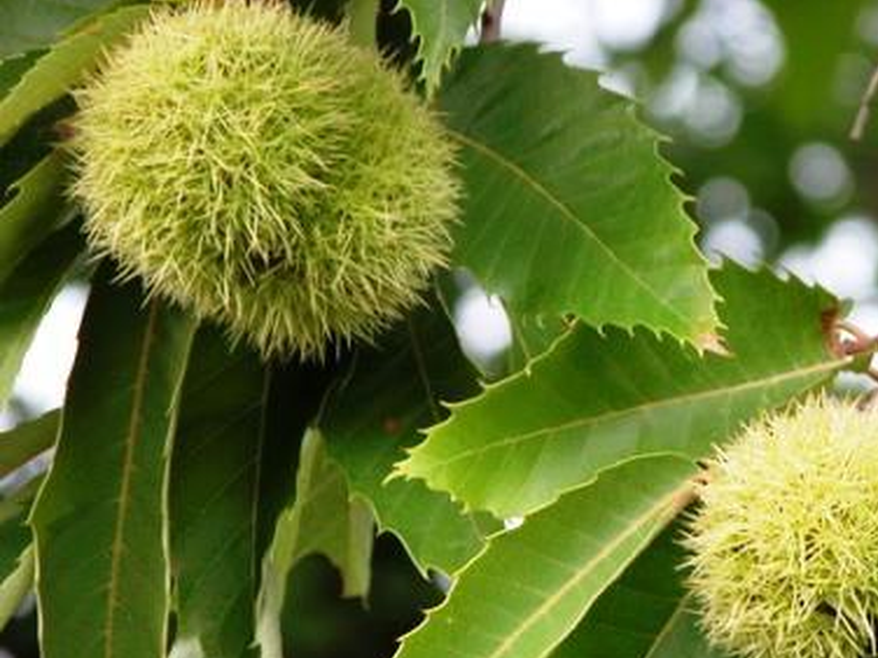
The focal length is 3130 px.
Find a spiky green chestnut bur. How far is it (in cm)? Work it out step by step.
Location: (265, 176)
Edge pixels: (96, 78), (433, 269)
Size in pixels = sqrt((433 - 96)^2 + (269 - 78)^2) = 387 px
True size: about 7.1 cm
Distance = focal length * true size / size in pixels = 3130 * 7.1 / 387 = 57.4 cm
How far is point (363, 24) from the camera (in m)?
0.630
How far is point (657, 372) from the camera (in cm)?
58.2
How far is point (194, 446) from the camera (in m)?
0.628
